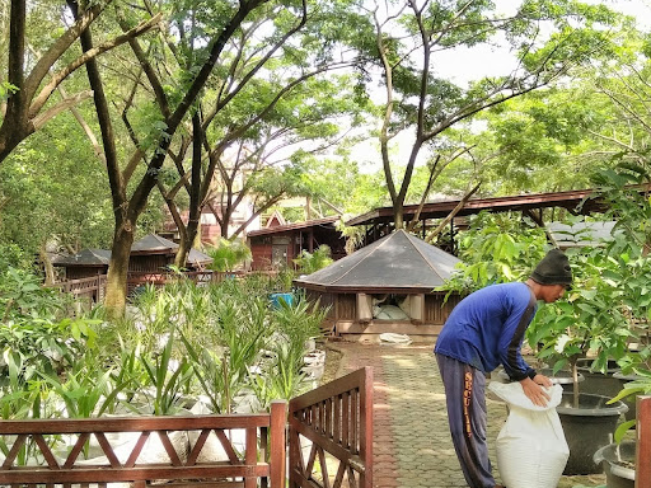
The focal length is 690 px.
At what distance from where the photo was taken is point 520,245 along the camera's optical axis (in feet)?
16.9

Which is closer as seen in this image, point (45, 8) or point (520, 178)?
point (45, 8)

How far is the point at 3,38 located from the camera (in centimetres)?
1213

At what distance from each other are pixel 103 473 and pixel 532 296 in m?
2.67

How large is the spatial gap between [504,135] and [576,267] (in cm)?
1509

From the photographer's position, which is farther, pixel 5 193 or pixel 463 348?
pixel 5 193

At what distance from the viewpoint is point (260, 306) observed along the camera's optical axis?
383 inches

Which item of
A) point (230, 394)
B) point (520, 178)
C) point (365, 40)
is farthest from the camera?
point (520, 178)

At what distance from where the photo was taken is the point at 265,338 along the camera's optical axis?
8256mm

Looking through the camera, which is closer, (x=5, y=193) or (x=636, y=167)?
(x=636, y=167)

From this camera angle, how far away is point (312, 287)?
14.4 metres

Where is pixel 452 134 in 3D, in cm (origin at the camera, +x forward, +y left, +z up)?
(2270, -415, 361)

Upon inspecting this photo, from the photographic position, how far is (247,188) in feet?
93.9

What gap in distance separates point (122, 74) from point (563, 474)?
14.6 meters

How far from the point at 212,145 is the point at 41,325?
18108 mm

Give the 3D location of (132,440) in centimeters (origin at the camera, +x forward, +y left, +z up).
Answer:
(450, 125, -128)

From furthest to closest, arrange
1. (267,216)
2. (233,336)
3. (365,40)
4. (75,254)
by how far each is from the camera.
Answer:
(267,216)
(75,254)
(365,40)
(233,336)

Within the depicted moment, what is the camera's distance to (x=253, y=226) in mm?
53089

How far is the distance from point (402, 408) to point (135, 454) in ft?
17.5

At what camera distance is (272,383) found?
5.52m

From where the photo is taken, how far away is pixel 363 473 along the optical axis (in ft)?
8.70

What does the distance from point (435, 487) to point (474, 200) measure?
51.5 ft

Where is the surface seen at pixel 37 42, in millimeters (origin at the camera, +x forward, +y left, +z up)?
(14335, 5947, 4162)
